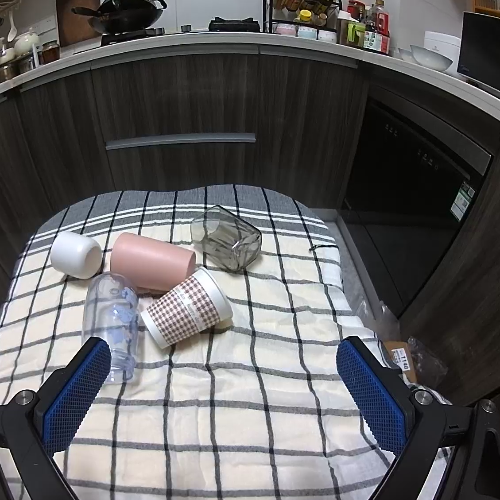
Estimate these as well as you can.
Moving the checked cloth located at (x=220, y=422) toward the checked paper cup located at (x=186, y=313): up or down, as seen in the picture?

up

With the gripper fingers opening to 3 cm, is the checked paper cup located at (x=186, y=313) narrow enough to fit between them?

No

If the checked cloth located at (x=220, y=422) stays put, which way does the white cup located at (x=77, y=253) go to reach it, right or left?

right

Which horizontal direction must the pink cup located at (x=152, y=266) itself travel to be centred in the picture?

right

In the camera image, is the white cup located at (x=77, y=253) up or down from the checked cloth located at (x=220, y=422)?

up

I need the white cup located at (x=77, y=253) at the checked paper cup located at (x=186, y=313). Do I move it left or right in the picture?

right

